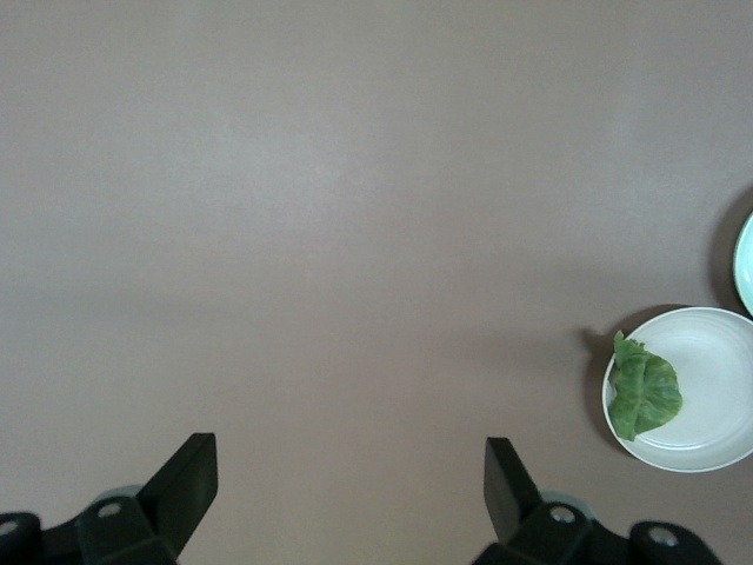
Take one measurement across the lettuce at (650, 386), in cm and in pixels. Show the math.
Real size ~ 7.5 cm
Edges: (613, 386), (678, 386)
Apparent size = 678 - 613 = 65 px
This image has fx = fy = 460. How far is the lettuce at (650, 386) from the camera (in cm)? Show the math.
Distance = focal length * real size / apparent size = 460 * 7.5 / 65 = 53.1 cm
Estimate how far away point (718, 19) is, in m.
0.481
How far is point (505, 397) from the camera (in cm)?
56.6
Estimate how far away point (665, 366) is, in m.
0.518
